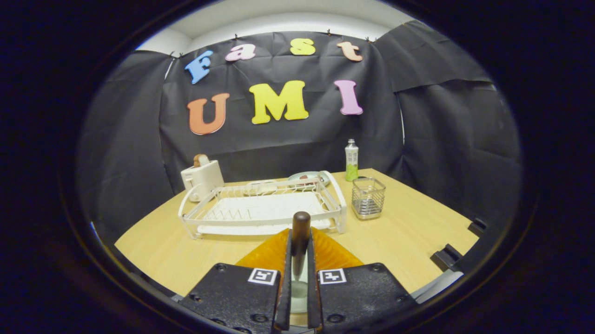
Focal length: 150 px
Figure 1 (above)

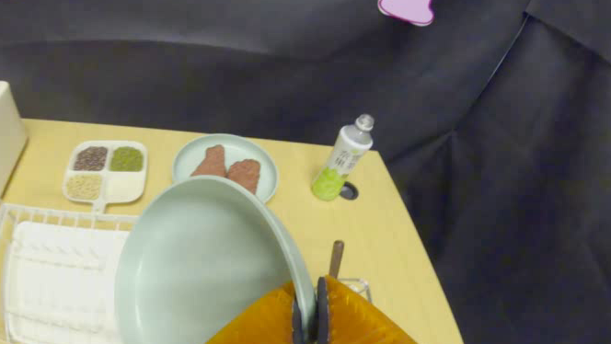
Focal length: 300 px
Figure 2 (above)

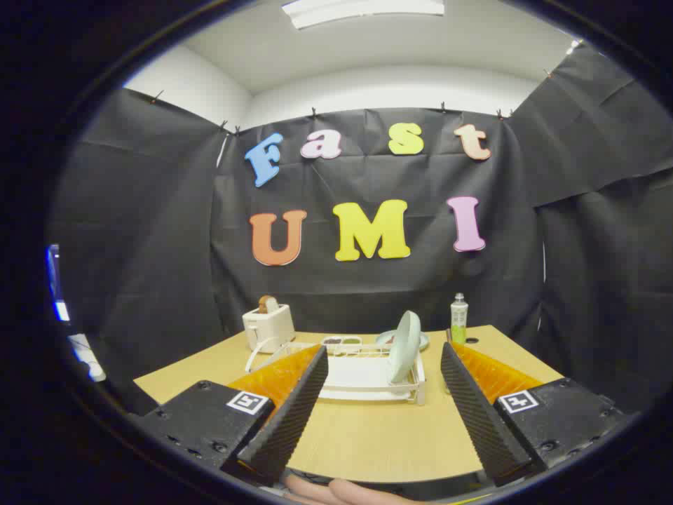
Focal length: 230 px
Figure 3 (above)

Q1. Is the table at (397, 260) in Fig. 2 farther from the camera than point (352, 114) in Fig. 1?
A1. No.

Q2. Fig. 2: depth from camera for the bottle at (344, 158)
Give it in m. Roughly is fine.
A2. 0.52 m.

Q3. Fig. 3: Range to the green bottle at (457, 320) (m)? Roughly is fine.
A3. 0.65 m.

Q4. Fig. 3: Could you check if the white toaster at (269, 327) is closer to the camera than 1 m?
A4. Yes.

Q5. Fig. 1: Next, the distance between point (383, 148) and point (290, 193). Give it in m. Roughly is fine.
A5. 0.76 m.

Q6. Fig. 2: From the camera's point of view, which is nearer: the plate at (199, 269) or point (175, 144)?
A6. The plate at (199, 269).

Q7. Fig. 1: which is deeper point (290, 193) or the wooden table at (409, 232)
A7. Point (290, 193).

